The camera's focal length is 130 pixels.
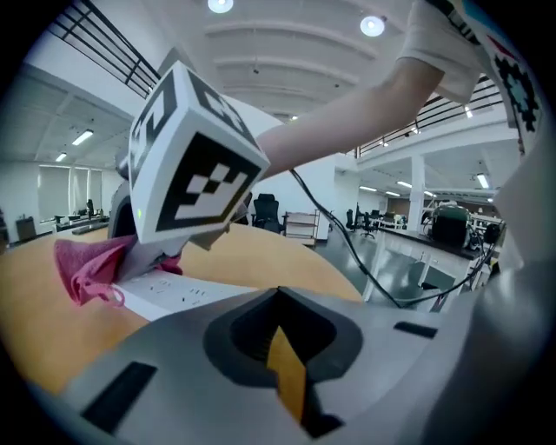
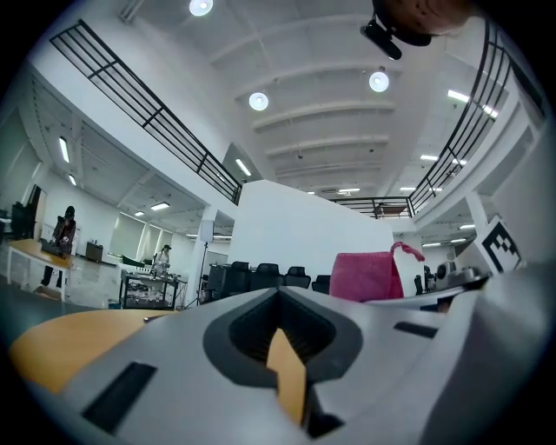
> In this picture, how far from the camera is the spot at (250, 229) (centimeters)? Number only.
342
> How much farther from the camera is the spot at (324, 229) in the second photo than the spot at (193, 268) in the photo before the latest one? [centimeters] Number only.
252
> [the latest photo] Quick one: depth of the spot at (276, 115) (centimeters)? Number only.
370
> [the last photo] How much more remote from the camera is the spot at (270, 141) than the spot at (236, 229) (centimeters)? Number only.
123
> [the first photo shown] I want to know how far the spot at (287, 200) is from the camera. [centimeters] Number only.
273
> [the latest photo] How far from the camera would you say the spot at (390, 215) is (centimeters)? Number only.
343
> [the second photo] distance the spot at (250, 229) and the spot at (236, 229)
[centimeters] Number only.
47
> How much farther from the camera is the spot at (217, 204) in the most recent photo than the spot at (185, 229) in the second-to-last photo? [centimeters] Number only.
309
